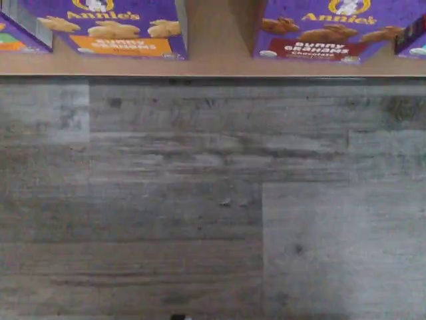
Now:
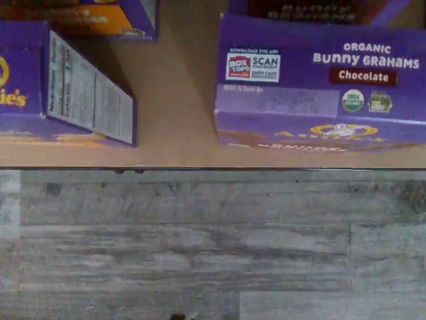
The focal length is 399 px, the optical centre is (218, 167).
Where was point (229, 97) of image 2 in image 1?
out of view
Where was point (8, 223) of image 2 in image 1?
[80, 130]
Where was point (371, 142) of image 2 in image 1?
[366, 27]
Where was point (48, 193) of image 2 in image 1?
[112, 106]
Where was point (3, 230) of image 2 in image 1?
[76, 135]
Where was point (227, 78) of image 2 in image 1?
out of view
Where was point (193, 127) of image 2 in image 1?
[231, 45]
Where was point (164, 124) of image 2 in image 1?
[209, 43]
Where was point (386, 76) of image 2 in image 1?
out of view
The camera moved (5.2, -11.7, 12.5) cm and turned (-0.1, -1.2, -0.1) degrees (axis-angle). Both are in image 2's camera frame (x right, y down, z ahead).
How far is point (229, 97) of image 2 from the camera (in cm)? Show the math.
In image 1: out of view, so can't triangulate
Depth: about 18.6 cm
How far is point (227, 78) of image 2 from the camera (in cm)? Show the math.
In image 1: out of view, so can't triangulate
Depth: about 18.6 cm
